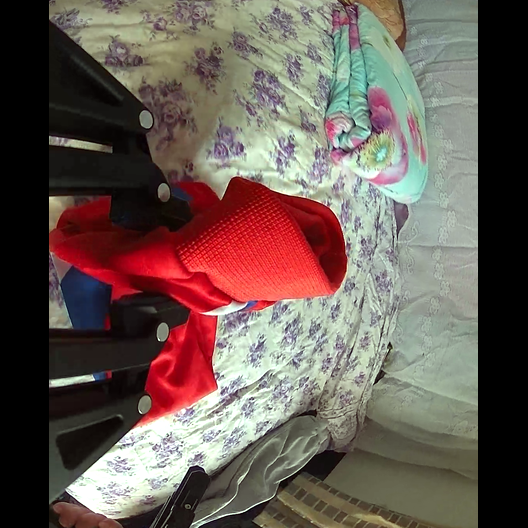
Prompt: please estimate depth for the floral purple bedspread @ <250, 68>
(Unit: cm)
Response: 23.3 centimeters

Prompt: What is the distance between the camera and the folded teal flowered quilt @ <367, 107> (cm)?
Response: 34.0 centimeters

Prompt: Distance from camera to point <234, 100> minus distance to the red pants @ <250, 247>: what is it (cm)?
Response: 15.4 centimeters

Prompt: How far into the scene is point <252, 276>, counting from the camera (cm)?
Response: 8.7 centimeters

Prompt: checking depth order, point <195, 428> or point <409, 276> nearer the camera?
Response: Point <195, 428>

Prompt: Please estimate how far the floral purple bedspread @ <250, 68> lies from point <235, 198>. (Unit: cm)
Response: 28.0 centimeters

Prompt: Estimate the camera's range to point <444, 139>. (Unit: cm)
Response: 50.9 centimeters

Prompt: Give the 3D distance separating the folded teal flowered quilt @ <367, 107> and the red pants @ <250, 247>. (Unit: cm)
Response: 42.8 centimeters

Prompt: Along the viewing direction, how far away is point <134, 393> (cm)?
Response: 6.3 centimeters

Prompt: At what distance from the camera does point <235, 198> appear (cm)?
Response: 7.6 centimeters

